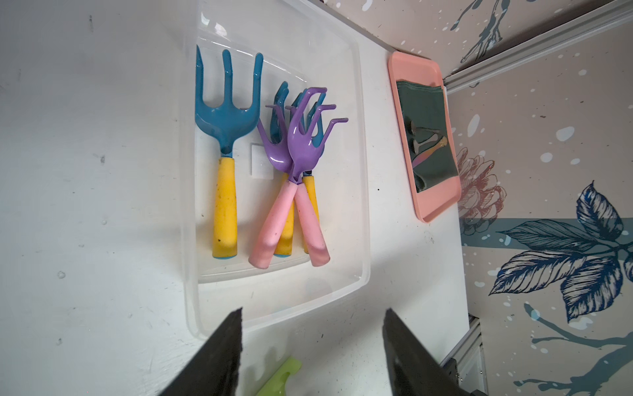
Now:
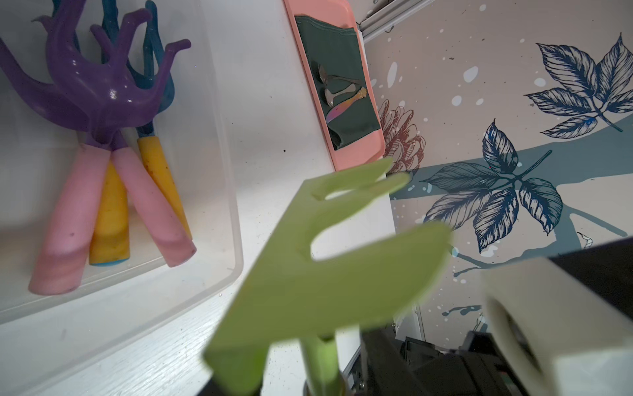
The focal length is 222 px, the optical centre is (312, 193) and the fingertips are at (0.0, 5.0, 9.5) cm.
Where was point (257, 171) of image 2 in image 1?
[359, 204]
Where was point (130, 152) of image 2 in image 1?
[303, 186]
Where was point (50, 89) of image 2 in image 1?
[275, 147]
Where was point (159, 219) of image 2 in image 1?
[315, 232]
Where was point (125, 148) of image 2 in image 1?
[302, 183]
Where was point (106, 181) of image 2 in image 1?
[291, 203]
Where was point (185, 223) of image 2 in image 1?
[323, 238]
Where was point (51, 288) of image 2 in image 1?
[260, 264]
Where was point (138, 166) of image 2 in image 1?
[306, 196]
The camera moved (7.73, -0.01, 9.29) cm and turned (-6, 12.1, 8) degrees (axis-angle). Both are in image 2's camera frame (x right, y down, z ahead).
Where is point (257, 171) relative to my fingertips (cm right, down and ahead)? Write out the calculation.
Match in image 1: (359, 204)
Lens distortion: small
With the camera's turn undone = (359, 204) rotated by (6, -12.1, -8) degrees = (311, 177)
Parallax in x = 311 - 257 = 54 px
Pixels from centre = 311 - 312 = -1 px
Depth = (focal length * move right - pixels from centre * move ahead) / parallax = (222 * 7.73 - (-1) * 9.29) / 54 = (1716.06 - (-9.29)) / 54 = 1725.35 / 54 = 32.0 cm
Right of the camera: about -7.9 cm
Down from the camera: about -3.0 cm
From the fingertips = (right, down, depth) - fingertips = (-7.9, -3.0, 32.0) - (0.0, 5.0, 9.5) = (-7.9, -8.0, 22.5) cm
Is that point where the fingertips would close? no
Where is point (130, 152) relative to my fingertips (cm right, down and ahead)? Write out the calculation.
Match in image 1: (303, 186)
Lens distortion: small
With the camera's turn undone = (303, 186) rotated by (6, -12.1, -8) degrees = (252, 167)
Parallax in x = 252 - 130 = 122 px
Pixels from centre = 252 - 312 = -60 px
Depth = (focal length * move right - pixels from centre * move ahead) / parallax = (222 * 7.73 - (-60) * 9.29) / 122 = (1716.06 - (-557.4)) / 122 = 2273.46 / 122 = 18.6 cm
Right of the camera: about -15.3 cm
Down from the camera: about -3.2 cm
From the fingertips = (right, down, depth) - fingertips = (-15.3, -3.2, 18.6) - (0.0, 5.0, 9.5) = (-15.3, -8.2, 9.1) cm
Is that point where the fingertips would close? no
